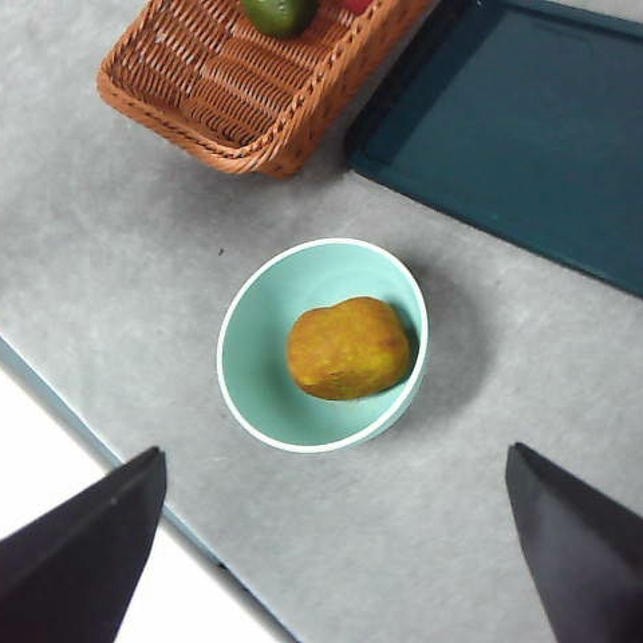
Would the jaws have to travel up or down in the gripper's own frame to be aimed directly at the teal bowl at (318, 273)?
Down
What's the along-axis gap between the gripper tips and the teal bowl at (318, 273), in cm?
23.7 centimeters
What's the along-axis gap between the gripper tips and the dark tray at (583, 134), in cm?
27.6 centimeters
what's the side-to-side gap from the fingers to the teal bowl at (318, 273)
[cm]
Left: 1.1 centimeters
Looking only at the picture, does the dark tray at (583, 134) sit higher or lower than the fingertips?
Higher
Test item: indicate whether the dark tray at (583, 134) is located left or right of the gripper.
Right
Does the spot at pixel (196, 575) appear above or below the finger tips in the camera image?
Below
